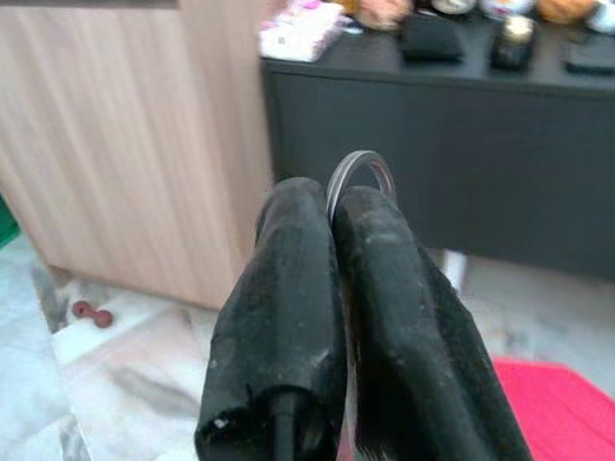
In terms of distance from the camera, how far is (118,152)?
32.33 inches

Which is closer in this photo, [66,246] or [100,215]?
[100,215]

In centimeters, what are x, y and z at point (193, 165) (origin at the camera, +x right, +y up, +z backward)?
(-18.7, 10.7, -77.8)

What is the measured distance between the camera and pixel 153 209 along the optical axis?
88.5 cm

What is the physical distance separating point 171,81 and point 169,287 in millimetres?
494

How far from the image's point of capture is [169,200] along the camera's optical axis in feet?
2.798

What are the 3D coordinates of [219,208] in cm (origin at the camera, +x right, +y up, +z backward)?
(-15.2, 3.8, -82.1)

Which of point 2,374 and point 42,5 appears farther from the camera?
point 2,374

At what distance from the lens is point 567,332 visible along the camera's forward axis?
1016 millimetres

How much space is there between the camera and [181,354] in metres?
1.032

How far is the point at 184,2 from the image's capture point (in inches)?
23.85

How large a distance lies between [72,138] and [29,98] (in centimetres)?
9.3

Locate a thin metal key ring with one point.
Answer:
(356, 162)

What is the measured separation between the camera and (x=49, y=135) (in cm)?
85.8

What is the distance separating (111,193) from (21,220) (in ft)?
1.077

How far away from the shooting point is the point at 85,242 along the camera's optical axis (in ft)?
3.402

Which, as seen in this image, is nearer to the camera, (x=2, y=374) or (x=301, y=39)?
(x=301, y=39)

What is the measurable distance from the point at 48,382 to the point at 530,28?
43.77 inches
